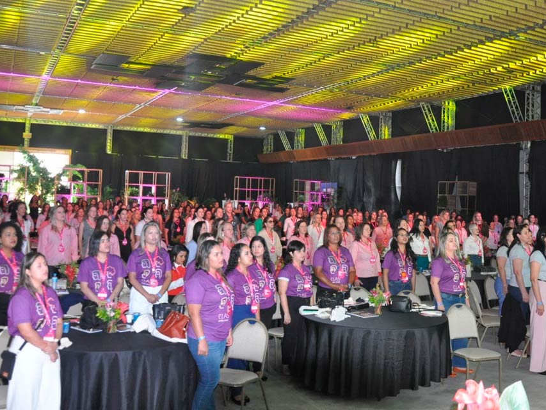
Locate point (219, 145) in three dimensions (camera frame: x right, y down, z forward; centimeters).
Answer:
(-232, -260, 2678)

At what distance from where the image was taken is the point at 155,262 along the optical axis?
6.14m

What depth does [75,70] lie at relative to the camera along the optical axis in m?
13.6

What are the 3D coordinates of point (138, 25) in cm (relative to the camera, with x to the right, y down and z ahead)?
(-216, -288, 989)

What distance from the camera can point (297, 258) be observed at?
20.7 ft

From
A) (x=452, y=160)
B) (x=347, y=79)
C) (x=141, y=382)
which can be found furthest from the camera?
(x=452, y=160)

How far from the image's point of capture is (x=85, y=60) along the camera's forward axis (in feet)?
41.3

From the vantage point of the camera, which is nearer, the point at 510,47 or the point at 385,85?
the point at 510,47

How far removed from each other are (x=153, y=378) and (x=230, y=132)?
21127mm

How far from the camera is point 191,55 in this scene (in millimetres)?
11718

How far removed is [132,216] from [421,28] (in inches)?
321

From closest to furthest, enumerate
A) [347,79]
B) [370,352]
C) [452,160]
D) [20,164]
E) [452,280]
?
1. [370,352]
2. [452,280]
3. [347,79]
4. [452,160]
5. [20,164]

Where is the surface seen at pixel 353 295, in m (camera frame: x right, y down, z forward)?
(0.95, 1.07, 7.14)

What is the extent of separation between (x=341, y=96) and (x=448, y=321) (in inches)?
422

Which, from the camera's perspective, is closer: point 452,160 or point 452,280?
point 452,280

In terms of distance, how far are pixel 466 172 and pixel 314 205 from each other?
765 centimetres

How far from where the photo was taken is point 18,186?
889 inches

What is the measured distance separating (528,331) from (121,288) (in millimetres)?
5082

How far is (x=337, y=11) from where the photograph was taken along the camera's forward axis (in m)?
8.86

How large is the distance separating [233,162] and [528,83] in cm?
1495

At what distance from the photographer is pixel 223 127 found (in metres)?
23.3

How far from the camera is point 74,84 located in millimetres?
15380

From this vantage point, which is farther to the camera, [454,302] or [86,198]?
[86,198]
